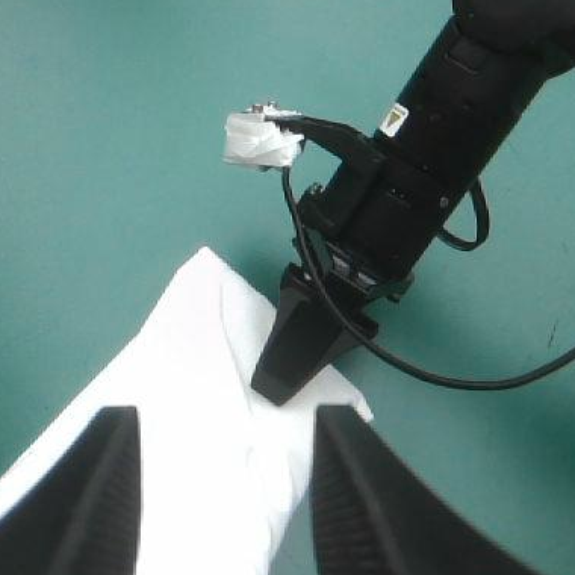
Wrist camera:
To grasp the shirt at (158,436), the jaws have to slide left.
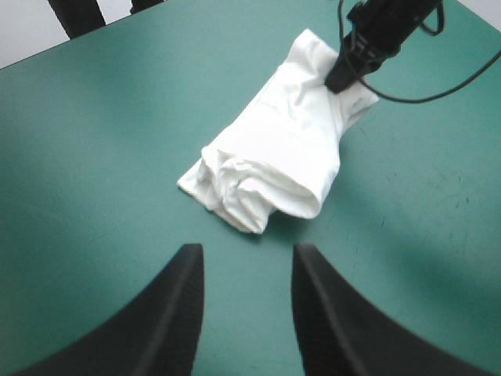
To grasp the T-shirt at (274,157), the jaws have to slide right.
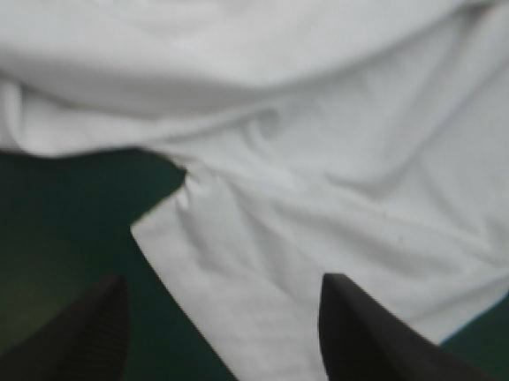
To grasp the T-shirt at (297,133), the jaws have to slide right.
